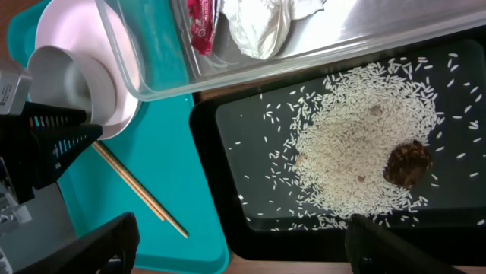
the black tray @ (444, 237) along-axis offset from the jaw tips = 10 centimeters.
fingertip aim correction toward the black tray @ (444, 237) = 19 centimeters to the right, then 11 centimeters down.
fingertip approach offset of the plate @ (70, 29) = 29 centimeters.
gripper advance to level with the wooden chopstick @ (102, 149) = 25 centimeters.
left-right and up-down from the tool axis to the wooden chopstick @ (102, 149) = 21 centimeters to the left, then 10 centimeters down.
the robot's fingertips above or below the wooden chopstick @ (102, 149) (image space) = Below.
